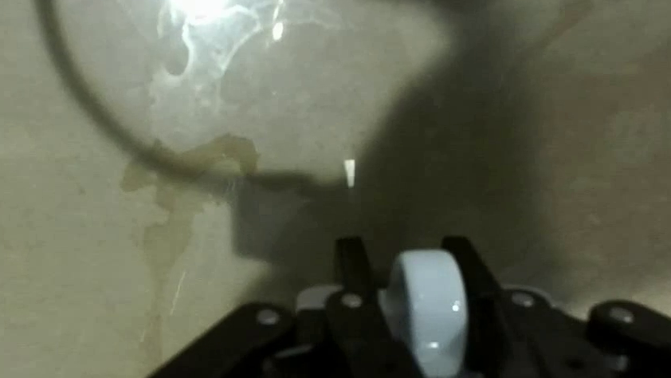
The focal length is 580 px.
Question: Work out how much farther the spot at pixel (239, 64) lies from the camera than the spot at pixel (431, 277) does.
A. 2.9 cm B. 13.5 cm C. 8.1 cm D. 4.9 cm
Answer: A

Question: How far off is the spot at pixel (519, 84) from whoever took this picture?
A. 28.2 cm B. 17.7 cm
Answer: B

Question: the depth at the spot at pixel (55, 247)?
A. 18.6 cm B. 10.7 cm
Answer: A

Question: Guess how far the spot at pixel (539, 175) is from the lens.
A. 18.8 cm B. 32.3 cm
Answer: A

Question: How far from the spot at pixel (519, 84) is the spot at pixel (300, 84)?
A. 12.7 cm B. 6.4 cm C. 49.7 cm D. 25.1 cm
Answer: B

